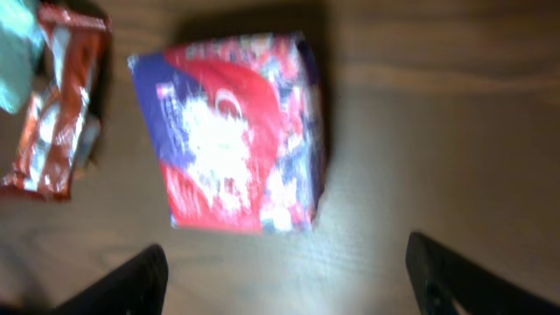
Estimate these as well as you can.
- Robot, how far forward along the gripper's pointing direction is the red-orange foil packet from your fingertips?
[a] 0.239 m [b] 0.167 m
- b
- left or right of the jaws: the red-orange foil packet
[a] left [b] right
- a
- In the wrist camera image, does the gripper need to move up or down to point straight at the red-orange foil packet?
[a] up [b] down
- a
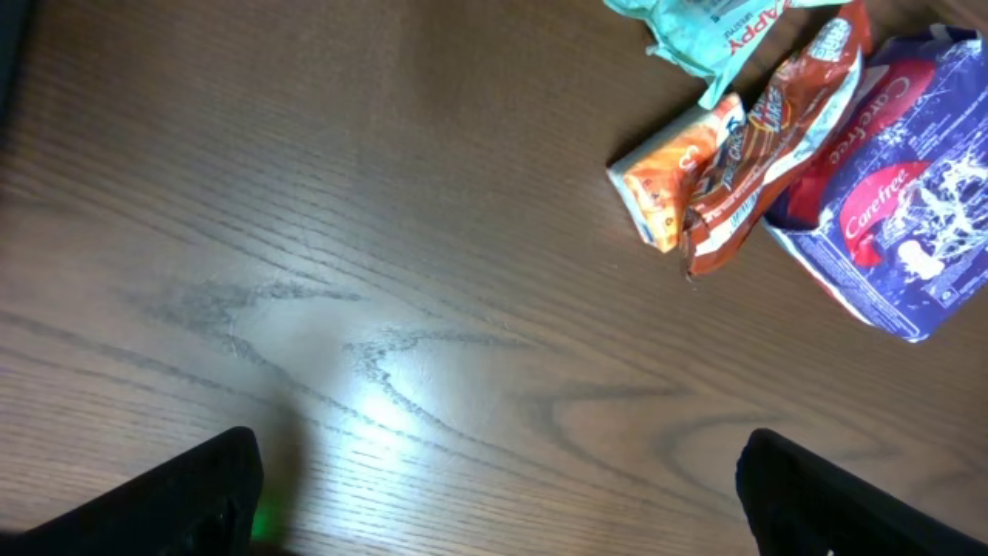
- Robot, how far forward along the gripper's pointing direction is the red-orange foil packet located at (769, 147) from your fingertips?
[a] 0.344 m [b] 0.180 m [c] 0.657 m [d] 0.094 m
- b
- left or right of the jaws: the purple packet located at (880, 216)
[a] right [b] left
- a
- In the wrist camera image, does the gripper need to move up or down to point straight at the red-orange foil packet located at (769, 147)?
[a] down [b] up
- b
